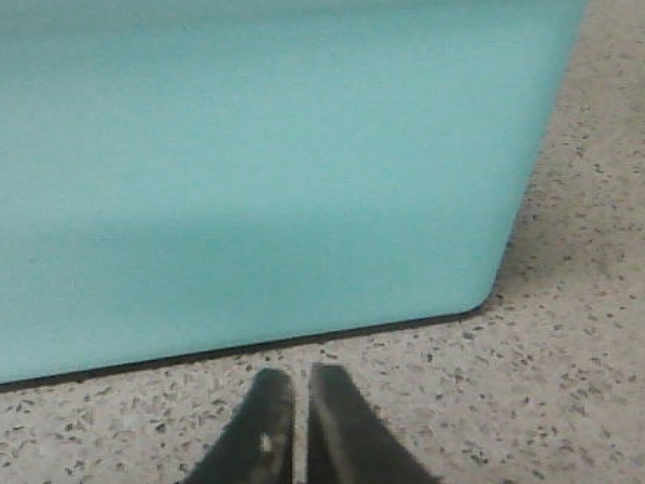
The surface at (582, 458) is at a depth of 0.164 meters.
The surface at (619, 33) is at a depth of 0.384 meters.
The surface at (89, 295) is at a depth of 0.160 meters.
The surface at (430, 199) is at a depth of 0.167 meters.
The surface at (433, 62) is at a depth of 0.144 meters.
